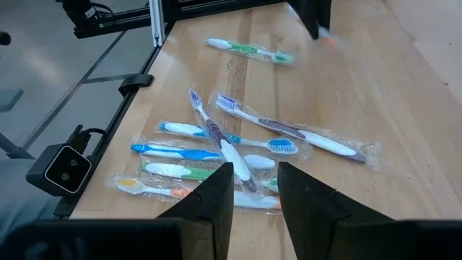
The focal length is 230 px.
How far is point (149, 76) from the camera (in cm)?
39.8
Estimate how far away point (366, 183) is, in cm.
21.0
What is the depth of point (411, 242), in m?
0.036
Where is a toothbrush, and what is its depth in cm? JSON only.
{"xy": [227, 103], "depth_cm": 30.4}
